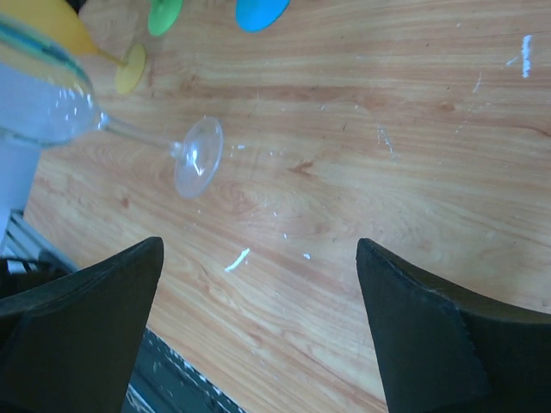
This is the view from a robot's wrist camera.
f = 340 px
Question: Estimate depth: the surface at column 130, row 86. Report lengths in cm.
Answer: About 46.4 centimeters from the camera.

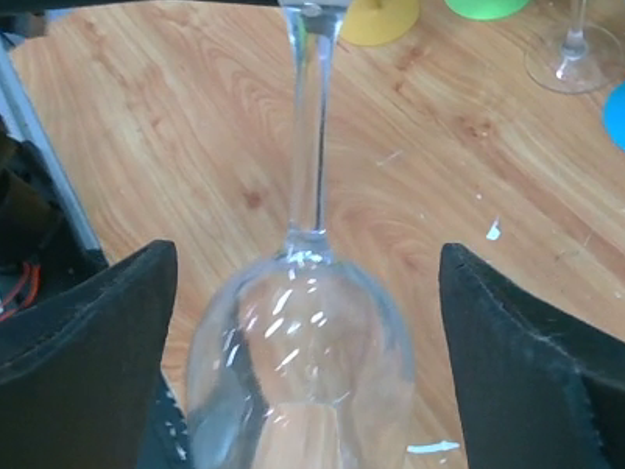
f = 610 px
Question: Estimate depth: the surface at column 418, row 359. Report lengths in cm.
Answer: About 36.5 centimeters from the camera.

